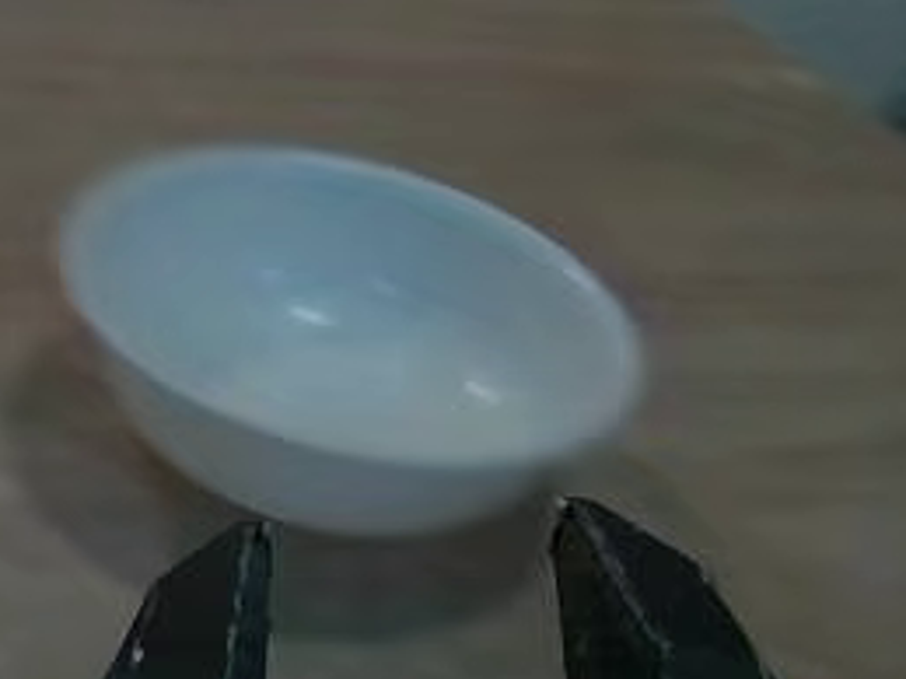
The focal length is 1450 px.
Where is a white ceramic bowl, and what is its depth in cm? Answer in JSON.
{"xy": [341, 344], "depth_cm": 39.9}
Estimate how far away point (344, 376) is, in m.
0.392
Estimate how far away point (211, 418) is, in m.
0.300
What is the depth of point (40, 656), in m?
0.287
